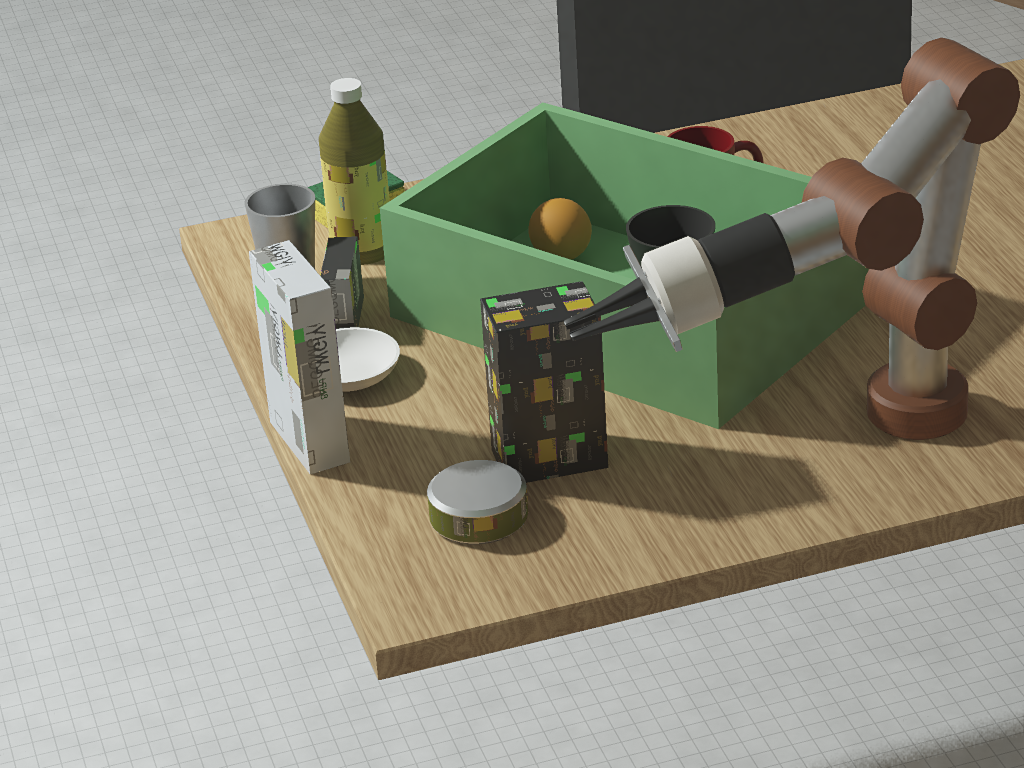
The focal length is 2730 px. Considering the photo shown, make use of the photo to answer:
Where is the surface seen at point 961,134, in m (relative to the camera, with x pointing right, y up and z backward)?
(0.372, 0.206, -2.258)

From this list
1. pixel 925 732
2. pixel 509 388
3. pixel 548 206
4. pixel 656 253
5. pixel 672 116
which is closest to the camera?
pixel 656 253

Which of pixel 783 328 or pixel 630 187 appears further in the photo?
pixel 630 187

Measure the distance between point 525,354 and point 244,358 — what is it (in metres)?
0.384

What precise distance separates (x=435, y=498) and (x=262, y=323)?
24.4 centimetres

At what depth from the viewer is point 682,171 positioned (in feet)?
8.740

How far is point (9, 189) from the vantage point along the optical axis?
4618 mm

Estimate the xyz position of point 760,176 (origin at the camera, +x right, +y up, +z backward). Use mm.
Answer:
(237, 198, -2606)

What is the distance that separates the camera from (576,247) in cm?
268.2

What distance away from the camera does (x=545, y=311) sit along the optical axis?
2326 mm

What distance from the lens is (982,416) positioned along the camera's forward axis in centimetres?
243.4

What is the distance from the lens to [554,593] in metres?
2.247

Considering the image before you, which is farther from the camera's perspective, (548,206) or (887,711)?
(887,711)

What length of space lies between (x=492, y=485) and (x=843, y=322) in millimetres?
444

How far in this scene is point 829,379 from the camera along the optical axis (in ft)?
8.209

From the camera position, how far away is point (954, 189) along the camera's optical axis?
2.307 m

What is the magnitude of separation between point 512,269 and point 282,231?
253 mm
